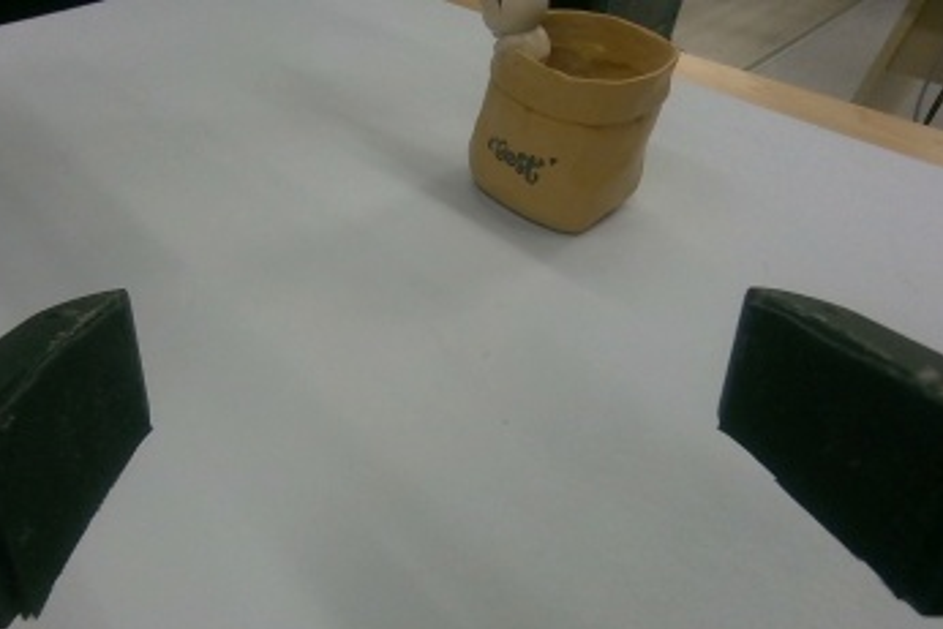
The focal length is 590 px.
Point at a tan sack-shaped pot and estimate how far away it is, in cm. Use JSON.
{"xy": [570, 107], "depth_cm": 24.3}
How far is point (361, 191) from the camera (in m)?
0.316
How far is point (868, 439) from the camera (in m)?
0.067
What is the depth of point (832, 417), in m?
0.071
